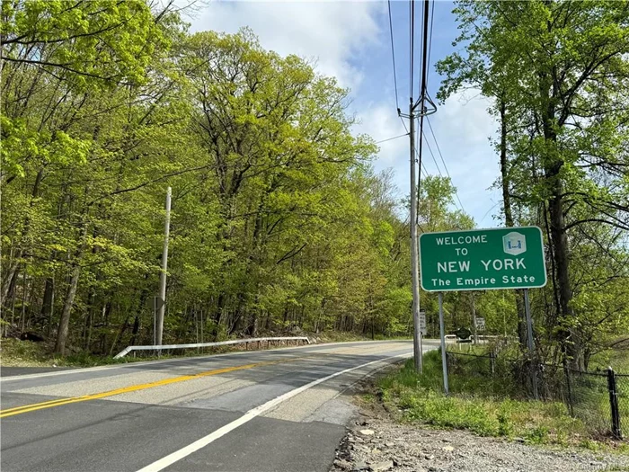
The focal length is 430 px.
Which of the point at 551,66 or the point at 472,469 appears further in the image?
the point at 551,66

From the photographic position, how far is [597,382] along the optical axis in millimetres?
11359

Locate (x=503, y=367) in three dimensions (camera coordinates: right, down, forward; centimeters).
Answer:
(507, 352, 1154)

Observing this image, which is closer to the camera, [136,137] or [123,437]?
[123,437]

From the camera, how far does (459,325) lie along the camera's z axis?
57.6m

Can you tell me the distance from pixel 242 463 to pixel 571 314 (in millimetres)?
11239

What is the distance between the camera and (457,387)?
1134 centimetres

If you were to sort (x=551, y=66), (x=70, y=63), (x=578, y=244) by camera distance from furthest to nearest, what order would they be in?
(x=578, y=244), (x=551, y=66), (x=70, y=63)

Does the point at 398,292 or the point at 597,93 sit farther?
the point at 398,292

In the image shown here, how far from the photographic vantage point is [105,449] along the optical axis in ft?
15.9

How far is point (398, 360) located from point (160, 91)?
15.8 meters

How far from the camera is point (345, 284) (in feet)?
126

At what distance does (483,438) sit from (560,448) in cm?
98

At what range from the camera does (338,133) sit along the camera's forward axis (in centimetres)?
2423

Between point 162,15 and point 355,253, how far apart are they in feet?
85.9

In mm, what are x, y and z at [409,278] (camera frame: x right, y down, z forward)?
(11741, 5231, 53312)

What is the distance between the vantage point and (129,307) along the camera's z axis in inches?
811

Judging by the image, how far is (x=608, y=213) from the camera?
42.1 ft

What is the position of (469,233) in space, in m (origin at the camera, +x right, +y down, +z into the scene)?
(3.69, -0.06, 10.26)

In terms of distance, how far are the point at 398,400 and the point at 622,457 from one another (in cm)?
463

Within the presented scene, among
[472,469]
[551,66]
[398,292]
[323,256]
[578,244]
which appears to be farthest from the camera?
[398,292]

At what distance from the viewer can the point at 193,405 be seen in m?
7.44

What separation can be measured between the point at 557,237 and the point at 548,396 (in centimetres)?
553
